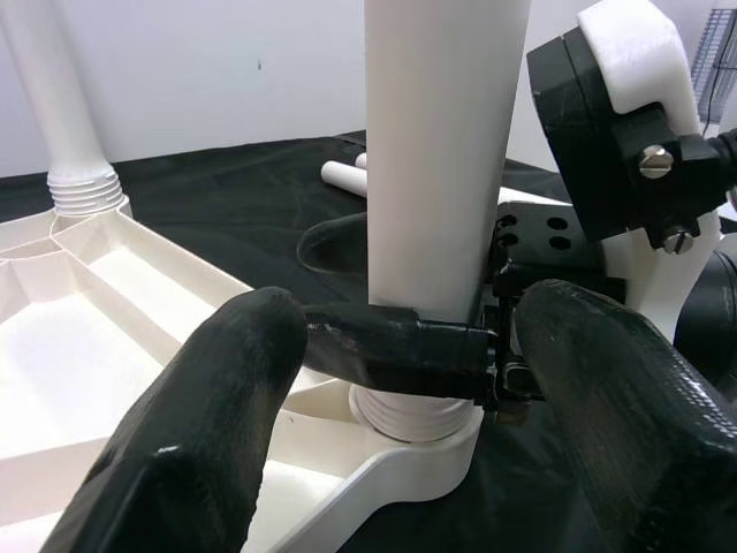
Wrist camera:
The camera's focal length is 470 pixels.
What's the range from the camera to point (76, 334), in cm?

27.6 cm

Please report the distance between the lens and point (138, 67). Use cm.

47.5 cm

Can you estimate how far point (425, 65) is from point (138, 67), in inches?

18.7 in

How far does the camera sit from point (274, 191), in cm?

47.0 cm

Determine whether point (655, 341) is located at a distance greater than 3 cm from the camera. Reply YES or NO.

YES

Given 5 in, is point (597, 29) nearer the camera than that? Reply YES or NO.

YES

